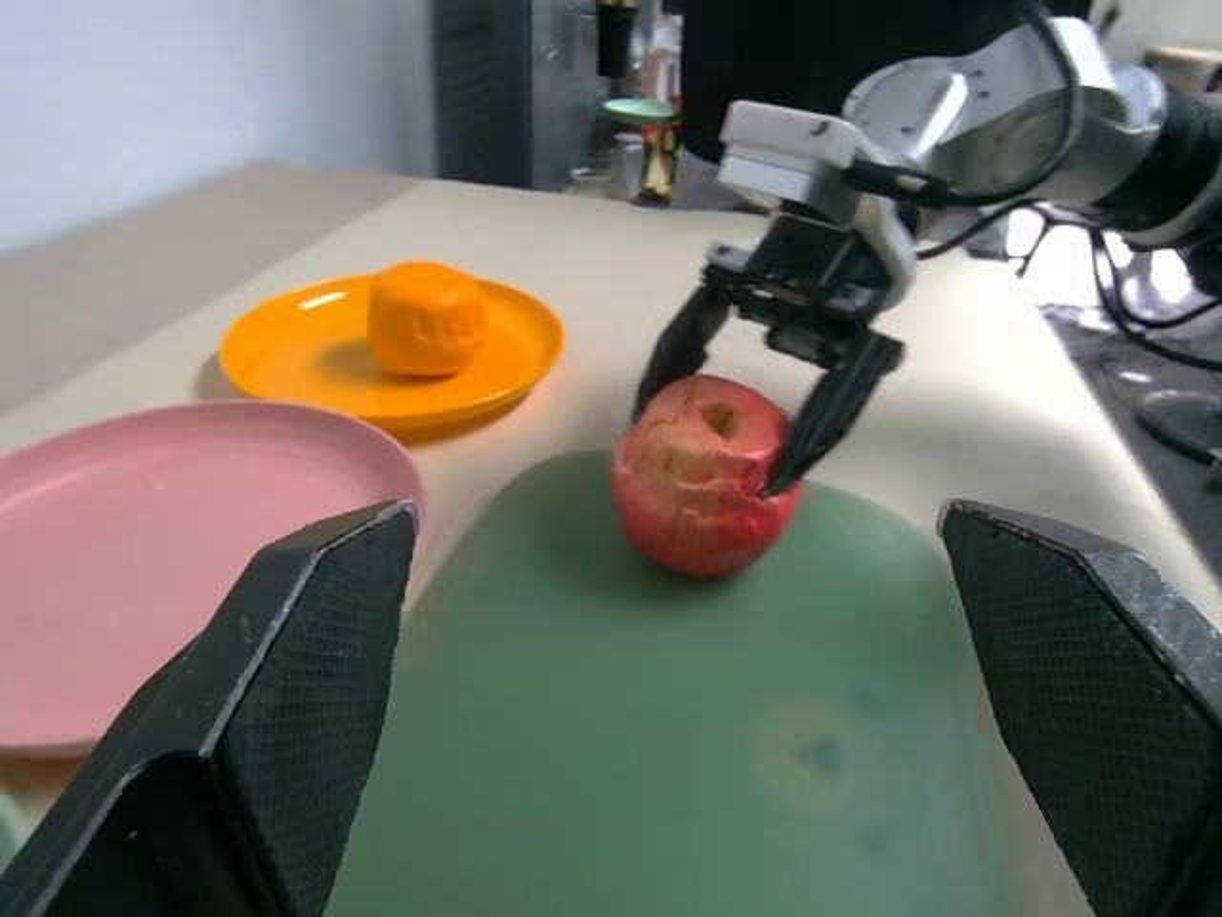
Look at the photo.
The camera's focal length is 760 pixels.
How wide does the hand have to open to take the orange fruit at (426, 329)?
6.2 centimetres
